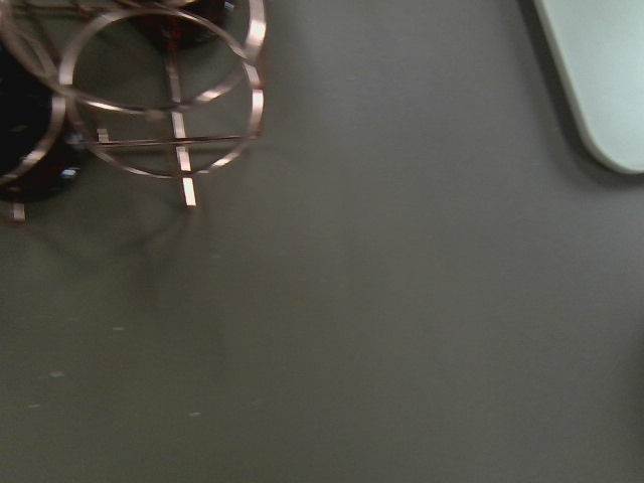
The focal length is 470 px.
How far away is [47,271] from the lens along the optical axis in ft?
0.823

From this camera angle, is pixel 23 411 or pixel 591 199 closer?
pixel 23 411

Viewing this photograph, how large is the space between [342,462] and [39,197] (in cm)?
21.2

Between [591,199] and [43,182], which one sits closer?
[43,182]

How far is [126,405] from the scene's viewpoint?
24.3cm

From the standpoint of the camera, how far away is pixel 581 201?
0.324 meters

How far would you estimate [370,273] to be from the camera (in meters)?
0.282

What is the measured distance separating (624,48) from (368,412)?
1.113 ft

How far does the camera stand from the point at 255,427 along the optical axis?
25.0 centimetres

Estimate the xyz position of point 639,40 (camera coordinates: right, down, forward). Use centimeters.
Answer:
(25.1, -16.1, 36.8)

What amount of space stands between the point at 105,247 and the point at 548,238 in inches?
10.88

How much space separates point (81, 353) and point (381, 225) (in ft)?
0.602

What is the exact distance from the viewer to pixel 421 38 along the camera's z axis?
0.329 m

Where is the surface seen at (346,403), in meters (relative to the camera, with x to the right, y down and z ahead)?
(0.013, 0.088, 0.260)

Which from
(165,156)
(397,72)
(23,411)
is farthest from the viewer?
(397,72)

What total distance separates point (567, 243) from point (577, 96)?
0.114 meters

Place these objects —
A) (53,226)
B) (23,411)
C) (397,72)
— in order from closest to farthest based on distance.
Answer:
(23,411)
(53,226)
(397,72)

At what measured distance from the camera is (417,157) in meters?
0.308

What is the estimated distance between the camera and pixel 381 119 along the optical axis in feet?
1.016

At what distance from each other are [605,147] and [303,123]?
0.715ft

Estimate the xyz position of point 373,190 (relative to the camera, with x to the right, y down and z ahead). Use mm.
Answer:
(32, -34, 297)

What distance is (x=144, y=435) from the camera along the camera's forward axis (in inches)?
9.51
